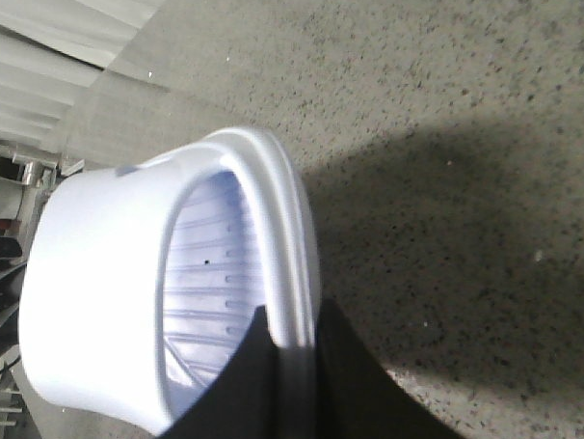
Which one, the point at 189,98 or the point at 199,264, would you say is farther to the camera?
the point at 189,98

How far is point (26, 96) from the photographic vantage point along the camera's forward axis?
109.3 cm

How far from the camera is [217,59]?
45.0cm

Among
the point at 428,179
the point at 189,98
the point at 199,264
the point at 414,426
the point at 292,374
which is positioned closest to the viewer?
the point at 414,426

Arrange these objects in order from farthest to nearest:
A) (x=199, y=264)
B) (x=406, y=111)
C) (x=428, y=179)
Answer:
(x=406, y=111) > (x=428, y=179) > (x=199, y=264)

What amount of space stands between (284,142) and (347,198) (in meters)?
0.084

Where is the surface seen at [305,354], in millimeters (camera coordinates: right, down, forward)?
(3, 26, 92)

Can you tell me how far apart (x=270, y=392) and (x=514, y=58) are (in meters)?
0.174

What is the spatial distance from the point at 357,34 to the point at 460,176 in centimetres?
12.6

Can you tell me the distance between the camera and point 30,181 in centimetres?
106.9

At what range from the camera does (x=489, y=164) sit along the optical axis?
0.190 m

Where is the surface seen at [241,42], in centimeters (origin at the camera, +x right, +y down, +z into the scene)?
(-4.4, -15.4, 41.2)

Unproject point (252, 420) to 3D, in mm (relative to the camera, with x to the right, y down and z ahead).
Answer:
(-6, 29, 69)

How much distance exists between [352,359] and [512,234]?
11.6 centimetres

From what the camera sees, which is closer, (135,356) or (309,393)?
(309,393)

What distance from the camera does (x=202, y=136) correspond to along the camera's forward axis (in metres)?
0.439

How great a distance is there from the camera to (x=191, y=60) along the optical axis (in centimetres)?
51.0

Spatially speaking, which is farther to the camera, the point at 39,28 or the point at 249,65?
the point at 39,28

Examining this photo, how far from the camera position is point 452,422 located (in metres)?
0.181

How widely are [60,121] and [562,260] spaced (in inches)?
51.25

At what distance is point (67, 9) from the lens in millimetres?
705

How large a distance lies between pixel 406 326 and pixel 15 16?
81.3 centimetres

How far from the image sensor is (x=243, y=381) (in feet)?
0.263
